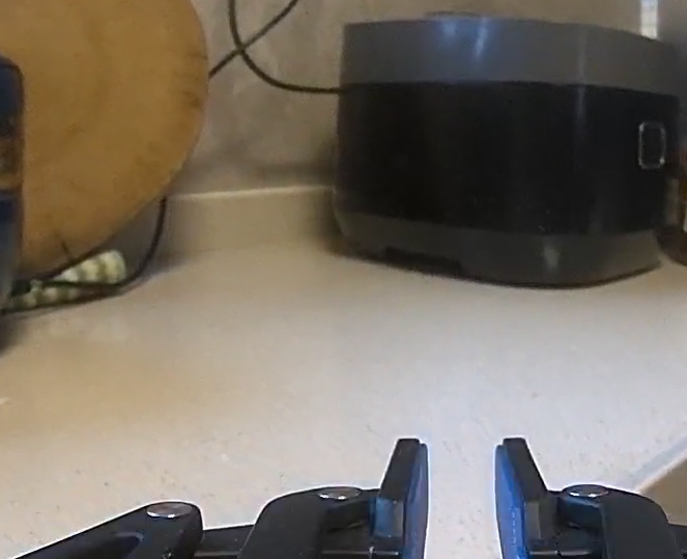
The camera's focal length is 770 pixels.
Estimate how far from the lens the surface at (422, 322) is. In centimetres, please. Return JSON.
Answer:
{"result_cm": 53.0}
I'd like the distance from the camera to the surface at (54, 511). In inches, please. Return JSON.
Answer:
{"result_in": 10.4}
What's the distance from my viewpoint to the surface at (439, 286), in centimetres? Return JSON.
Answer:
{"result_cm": 63.6}
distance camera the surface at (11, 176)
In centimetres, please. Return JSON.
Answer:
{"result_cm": 41.1}
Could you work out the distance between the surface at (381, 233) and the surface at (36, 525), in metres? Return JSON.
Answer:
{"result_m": 0.506}
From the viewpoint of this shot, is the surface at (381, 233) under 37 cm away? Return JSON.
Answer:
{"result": false}
